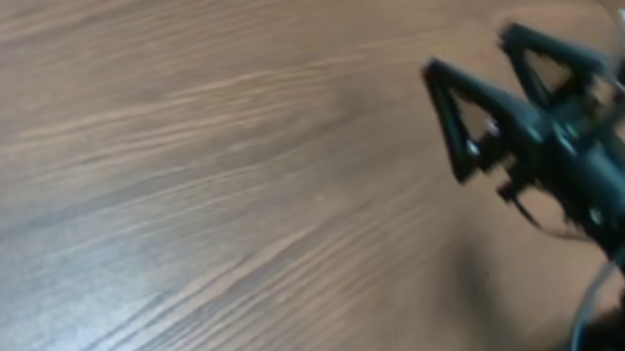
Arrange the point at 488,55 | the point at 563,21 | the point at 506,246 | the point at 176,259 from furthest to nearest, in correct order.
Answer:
the point at 563,21 > the point at 488,55 > the point at 506,246 > the point at 176,259

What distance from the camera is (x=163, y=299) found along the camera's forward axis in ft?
1.487

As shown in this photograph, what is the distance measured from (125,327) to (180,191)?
0.398 feet

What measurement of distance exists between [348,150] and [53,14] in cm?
28.9

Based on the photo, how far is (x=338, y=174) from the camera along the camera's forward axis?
0.572 meters

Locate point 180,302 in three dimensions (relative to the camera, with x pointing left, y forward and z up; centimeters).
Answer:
(9.9, 45.7, -9.6)

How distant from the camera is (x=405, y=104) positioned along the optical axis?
2.137ft

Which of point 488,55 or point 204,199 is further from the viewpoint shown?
point 488,55

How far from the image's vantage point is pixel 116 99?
0.530m

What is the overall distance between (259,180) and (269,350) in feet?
0.494

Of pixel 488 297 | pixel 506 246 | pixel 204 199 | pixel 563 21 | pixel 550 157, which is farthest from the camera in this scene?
pixel 563 21

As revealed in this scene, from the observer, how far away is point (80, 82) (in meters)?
0.527

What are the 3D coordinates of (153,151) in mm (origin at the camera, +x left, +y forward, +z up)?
(132, 517, 19)

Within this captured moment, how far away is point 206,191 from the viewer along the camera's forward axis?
1.685ft

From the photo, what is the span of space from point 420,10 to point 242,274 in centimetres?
42.1

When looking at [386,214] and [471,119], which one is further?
[386,214]

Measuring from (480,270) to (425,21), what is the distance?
32.0 centimetres

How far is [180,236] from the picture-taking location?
1.590ft

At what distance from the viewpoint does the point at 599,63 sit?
16.62 inches

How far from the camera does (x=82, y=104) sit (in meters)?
0.515

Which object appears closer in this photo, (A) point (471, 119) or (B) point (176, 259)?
(A) point (471, 119)

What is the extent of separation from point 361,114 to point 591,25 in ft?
1.493

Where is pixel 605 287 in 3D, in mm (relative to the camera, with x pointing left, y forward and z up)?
(-303, 617, -116)
